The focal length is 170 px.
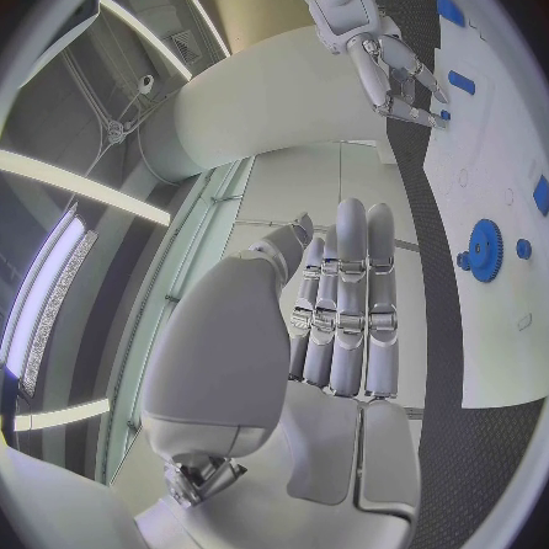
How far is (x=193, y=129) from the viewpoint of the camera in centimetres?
110.8

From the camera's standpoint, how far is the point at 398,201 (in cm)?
111.9

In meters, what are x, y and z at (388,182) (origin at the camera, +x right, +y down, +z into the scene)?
(0.994, -0.650, 1.199)

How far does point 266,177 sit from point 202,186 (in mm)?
775

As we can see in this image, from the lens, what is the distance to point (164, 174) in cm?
153.3

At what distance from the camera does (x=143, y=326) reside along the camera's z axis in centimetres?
134.3

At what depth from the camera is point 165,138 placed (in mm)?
1178

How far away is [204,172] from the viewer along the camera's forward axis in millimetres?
1728

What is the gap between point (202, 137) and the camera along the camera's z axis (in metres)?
1.160

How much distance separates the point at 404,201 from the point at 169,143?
6.910 ft

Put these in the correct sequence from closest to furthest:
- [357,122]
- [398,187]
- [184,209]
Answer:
[357,122], [398,187], [184,209]

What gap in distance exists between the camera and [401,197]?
1118 millimetres

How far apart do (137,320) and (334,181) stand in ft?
6.991

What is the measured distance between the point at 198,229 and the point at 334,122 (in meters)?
1.662

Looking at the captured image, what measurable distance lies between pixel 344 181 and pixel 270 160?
2.738ft

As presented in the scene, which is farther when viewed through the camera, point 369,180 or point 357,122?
point 369,180

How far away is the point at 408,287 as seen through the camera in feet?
3.076

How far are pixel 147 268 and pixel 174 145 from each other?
978 mm

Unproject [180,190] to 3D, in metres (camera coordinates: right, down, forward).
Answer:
(-1.081, -0.791, 1.676)

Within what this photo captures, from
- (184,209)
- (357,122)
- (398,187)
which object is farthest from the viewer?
(184,209)

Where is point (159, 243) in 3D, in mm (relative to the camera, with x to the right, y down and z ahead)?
(-1152, -263, 1443)

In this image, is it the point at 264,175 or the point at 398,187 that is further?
the point at 264,175

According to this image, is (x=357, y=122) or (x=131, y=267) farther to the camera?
(x=131, y=267)
